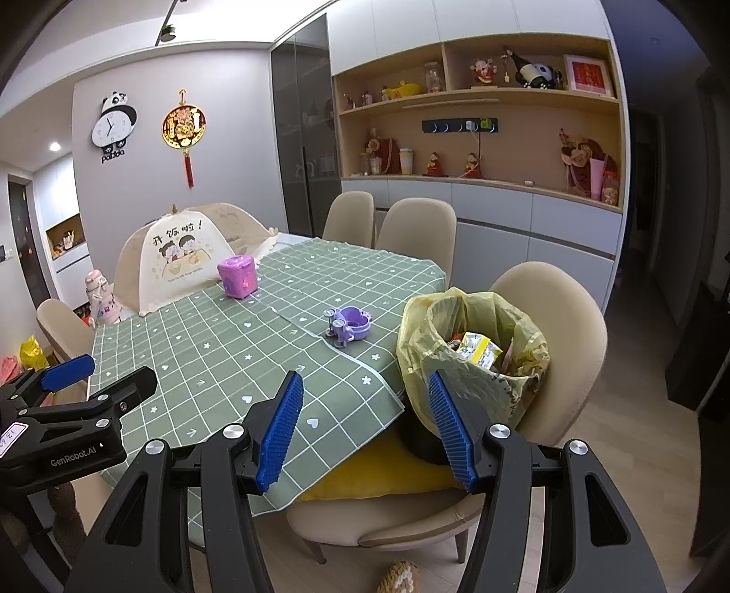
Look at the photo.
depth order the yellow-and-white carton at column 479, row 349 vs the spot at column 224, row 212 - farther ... spot at column 224, row 212
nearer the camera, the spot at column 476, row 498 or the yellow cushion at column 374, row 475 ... spot at column 476, row 498
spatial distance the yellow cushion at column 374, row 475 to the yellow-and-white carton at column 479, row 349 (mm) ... 317
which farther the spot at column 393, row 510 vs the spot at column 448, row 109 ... spot at column 448, row 109
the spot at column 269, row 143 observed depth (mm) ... 2112
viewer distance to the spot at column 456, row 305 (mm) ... 493
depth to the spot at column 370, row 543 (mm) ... 419
